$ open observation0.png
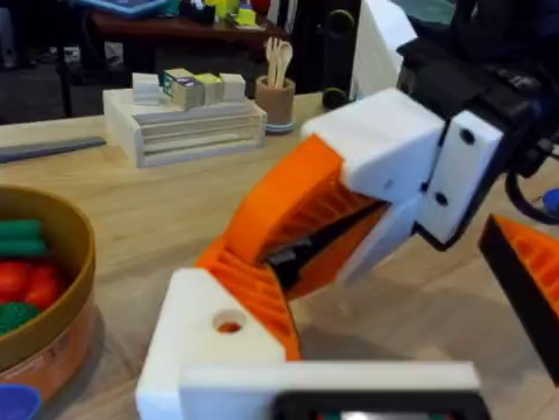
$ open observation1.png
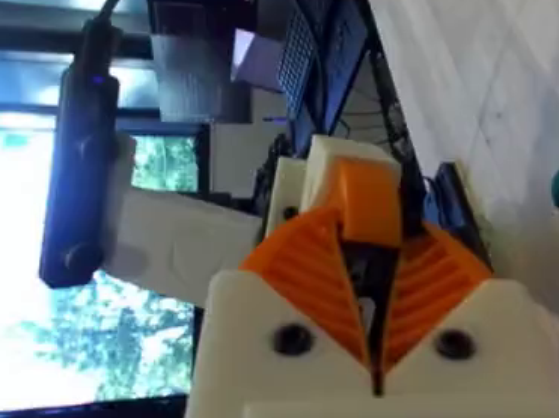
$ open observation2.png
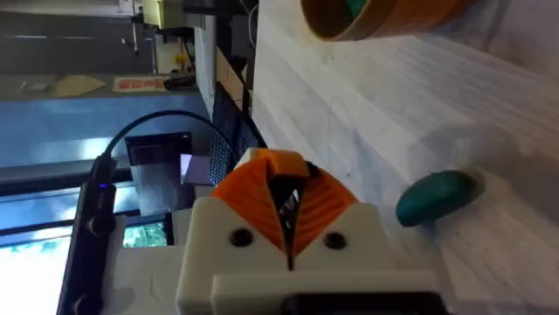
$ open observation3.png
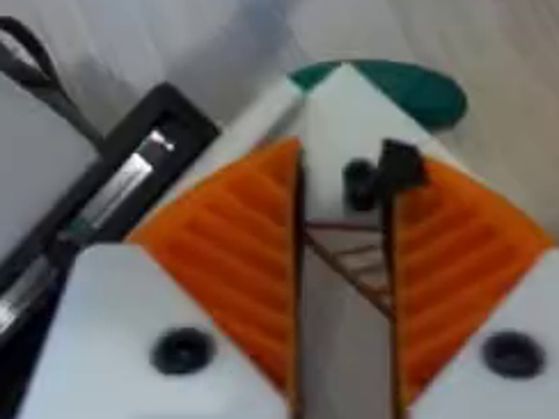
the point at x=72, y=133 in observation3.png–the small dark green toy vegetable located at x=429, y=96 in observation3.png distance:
8.3 inches
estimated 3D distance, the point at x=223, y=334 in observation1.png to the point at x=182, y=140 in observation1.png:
123.1 inches
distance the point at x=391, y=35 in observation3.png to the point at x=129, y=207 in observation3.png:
9.1 inches
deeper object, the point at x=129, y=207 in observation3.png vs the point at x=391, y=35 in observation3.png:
The point at x=391, y=35 in observation3.png
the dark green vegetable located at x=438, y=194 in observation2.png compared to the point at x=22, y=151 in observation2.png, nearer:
The dark green vegetable located at x=438, y=194 in observation2.png
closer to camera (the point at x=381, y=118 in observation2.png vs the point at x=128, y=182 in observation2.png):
The point at x=381, y=118 in observation2.png
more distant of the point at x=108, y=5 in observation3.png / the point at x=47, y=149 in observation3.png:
The point at x=108, y=5 in observation3.png
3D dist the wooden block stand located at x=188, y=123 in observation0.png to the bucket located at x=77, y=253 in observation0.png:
11.1 inches
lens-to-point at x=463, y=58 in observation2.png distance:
9.8 inches
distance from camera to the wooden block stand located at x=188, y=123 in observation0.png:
21.2 inches
